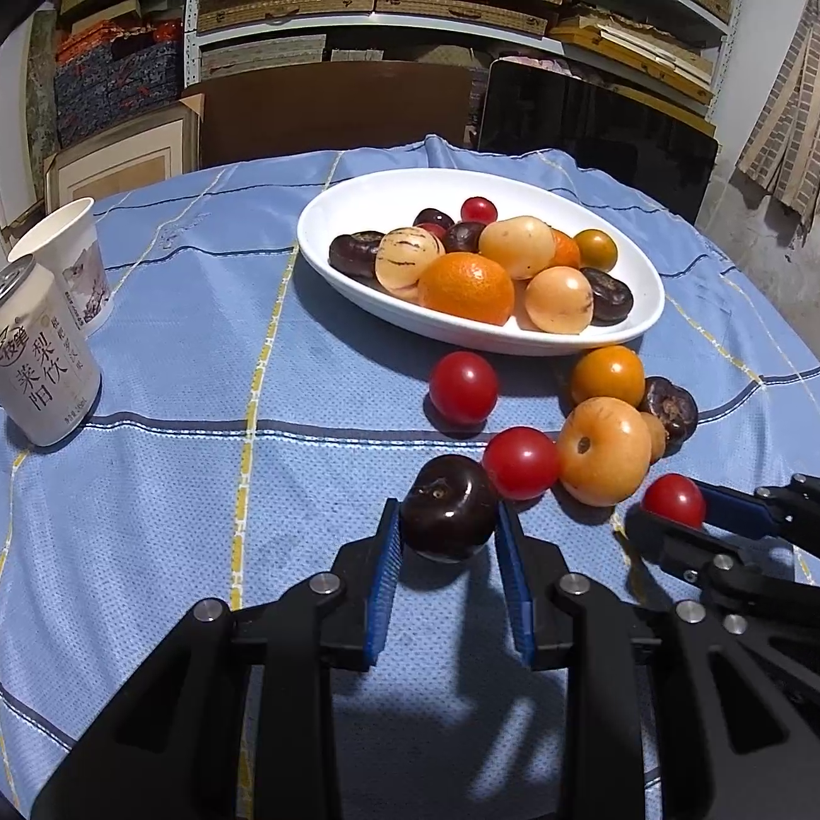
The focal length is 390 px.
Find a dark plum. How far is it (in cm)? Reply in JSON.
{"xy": [448, 511], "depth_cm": 10.7}
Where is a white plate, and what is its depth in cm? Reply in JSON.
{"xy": [385, 200], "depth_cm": 28.5}
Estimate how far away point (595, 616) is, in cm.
6.6
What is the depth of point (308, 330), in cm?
19.9
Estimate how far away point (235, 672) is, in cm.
5.8
